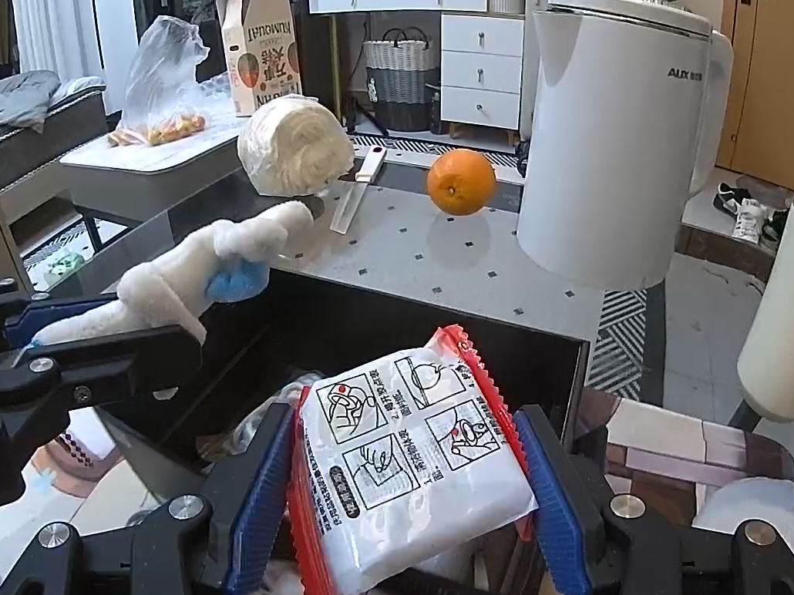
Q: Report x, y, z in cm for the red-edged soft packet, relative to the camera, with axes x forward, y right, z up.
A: (10.0, 0.2, -3.5)
